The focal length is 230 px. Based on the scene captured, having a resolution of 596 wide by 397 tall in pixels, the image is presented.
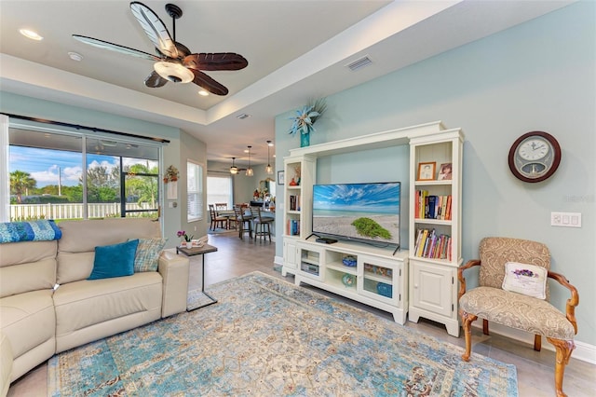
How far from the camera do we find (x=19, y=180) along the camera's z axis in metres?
3.58

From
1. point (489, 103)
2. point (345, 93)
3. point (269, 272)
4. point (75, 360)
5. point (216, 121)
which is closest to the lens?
point (75, 360)

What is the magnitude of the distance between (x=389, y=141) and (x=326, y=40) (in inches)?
54.8

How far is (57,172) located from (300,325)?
4673 millimetres

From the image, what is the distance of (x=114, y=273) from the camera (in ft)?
7.61

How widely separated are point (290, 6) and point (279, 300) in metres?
3.17

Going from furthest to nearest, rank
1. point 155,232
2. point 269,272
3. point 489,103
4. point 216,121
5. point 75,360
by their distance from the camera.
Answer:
point 216,121
point 269,272
point 155,232
point 489,103
point 75,360

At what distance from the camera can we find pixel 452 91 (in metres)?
2.49

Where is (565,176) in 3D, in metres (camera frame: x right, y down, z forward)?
(2.24, -0.18, 1.95)

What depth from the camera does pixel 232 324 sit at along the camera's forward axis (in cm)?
236

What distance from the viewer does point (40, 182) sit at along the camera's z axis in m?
3.78

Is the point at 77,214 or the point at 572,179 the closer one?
the point at 572,179

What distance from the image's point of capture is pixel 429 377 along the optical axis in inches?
65.5

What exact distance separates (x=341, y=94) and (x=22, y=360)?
406 cm

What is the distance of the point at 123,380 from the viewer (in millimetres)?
1635

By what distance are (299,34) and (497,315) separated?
126 inches

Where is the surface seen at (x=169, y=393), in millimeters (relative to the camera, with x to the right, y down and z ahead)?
(-842, 1274, 1527)

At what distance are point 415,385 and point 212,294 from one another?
8.02 feet

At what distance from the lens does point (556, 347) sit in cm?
153

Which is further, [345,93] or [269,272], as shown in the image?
[269,272]

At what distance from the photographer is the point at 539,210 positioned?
2.06m

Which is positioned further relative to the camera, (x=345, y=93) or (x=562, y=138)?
(x=345, y=93)

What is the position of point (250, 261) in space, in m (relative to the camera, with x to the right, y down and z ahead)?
(-0.94, 1.26, 4.69)
